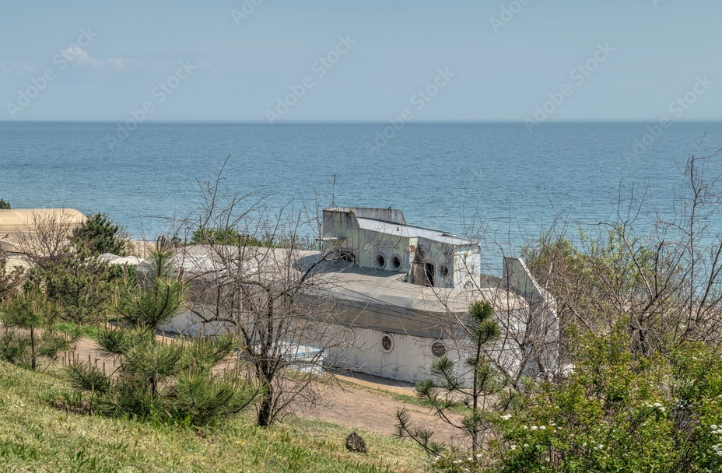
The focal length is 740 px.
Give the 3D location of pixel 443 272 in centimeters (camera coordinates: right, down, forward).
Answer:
(276, 121, 2458)

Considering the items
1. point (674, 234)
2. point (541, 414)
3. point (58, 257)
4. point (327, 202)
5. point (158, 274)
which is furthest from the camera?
point (327, 202)

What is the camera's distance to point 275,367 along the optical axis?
1357cm

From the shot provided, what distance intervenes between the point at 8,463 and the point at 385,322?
17929 mm

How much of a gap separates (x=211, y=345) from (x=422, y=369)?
47.8 ft

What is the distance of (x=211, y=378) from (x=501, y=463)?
169 inches

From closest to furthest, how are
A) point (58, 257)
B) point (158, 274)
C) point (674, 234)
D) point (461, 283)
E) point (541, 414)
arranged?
point (541, 414) < point (158, 274) < point (461, 283) < point (58, 257) < point (674, 234)

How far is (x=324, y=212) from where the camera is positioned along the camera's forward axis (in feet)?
86.6

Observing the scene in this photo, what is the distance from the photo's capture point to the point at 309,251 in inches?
1176

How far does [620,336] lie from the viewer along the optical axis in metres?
9.43

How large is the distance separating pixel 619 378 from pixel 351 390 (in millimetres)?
14260

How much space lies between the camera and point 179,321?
2952 cm

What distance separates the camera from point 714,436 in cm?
772

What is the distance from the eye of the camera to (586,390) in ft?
30.3

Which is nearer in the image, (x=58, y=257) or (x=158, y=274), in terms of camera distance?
(x=158, y=274)

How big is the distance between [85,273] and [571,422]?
77.8 feet

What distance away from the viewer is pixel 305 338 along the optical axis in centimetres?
1443

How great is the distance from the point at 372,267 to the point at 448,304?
4.92 m

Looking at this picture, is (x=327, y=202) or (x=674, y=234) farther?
(x=327, y=202)

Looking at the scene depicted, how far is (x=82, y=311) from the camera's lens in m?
25.2

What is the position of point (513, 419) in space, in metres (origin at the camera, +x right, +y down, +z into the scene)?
(1.81, 2.17, 8.74)

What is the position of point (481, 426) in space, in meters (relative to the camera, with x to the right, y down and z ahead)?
(1.81, 2.86, 11.13)

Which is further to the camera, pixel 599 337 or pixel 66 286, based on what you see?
pixel 66 286
